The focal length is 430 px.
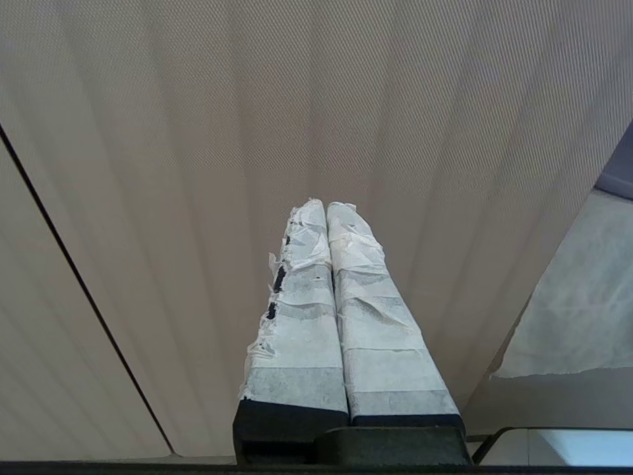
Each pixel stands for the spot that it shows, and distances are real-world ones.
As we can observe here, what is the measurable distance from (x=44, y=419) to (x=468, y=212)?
1.825 feet

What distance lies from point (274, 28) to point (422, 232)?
189 millimetres

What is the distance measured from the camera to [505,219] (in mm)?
343

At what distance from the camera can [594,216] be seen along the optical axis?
1.374 ft

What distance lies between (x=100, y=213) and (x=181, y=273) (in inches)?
3.23

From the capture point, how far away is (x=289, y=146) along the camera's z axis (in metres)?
0.284

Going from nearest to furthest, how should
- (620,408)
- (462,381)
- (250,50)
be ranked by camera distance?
(250,50)
(462,381)
(620,408)

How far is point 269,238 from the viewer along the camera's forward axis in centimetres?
33.7

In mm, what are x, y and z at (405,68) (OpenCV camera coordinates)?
(51, -99, 255)

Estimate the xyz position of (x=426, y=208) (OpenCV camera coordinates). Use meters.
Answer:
(0.081, -0.022, 0.328)

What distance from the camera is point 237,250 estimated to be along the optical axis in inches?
13.48

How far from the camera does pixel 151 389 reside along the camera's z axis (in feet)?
1.575

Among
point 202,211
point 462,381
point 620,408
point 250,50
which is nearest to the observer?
point 250,50

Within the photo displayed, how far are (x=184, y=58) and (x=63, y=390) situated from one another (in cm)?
42.0

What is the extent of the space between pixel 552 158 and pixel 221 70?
230 mm

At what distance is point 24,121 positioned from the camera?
0.256 metres

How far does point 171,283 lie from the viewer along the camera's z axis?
362mm

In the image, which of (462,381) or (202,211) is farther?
(462,381)

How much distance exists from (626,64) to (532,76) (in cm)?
5.4

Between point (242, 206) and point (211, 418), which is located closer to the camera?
point (242, 206)

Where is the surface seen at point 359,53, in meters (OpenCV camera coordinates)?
(0.024, -0.105, 0.248)

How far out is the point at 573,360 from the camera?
521mm

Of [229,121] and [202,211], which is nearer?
[229,121]
